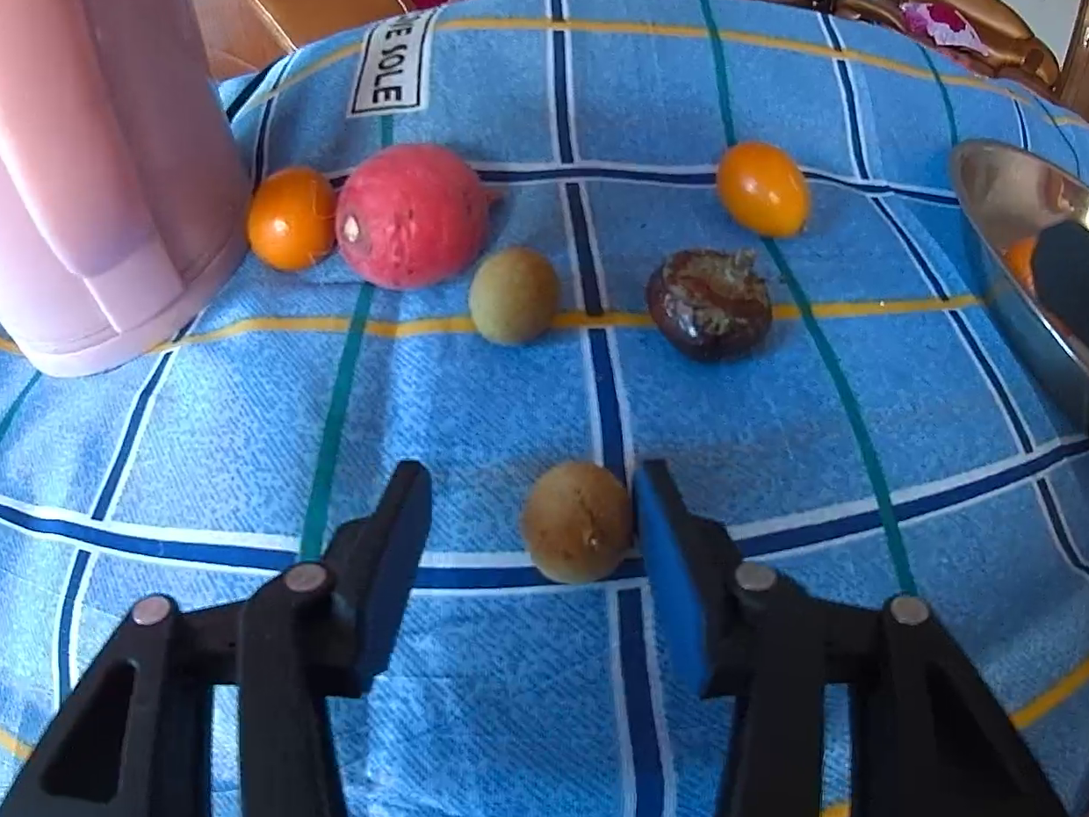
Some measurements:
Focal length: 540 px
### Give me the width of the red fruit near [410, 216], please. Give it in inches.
1.9 in

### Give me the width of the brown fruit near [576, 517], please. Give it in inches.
1.0 in

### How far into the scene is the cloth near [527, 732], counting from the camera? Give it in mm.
92 mm

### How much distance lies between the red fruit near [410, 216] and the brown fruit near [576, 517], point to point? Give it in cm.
9.9 cm

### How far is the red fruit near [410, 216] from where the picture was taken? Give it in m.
0.155 m

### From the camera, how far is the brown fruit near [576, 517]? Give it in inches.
4.2 in

